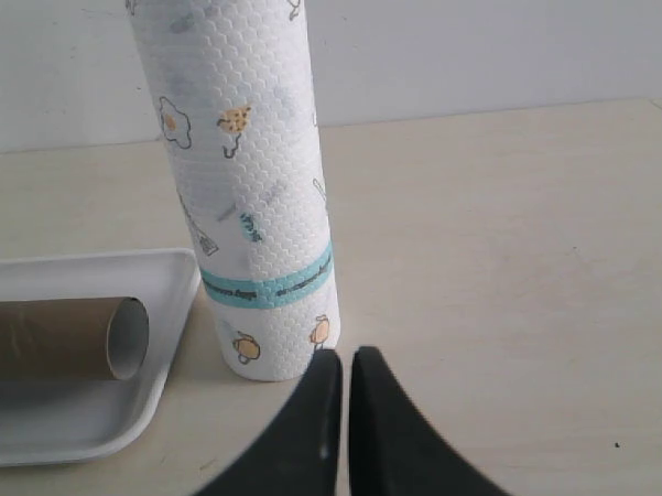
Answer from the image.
The tray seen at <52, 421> is located 294 millimetres from the end effector's fingertips.
The left/right gap between the gripper fingers and the cardboard tube measures 174 millimetres left.
To bring the tool in line with the roll seen at <226, 63>, nudge it left.
Looking down the gripper's axis, the fingertips are behind the cardboard tube by 184 millimetres.
The along-axis distance from the fingertips to the roll seen at <226, 63> works out to 148 millimetres.
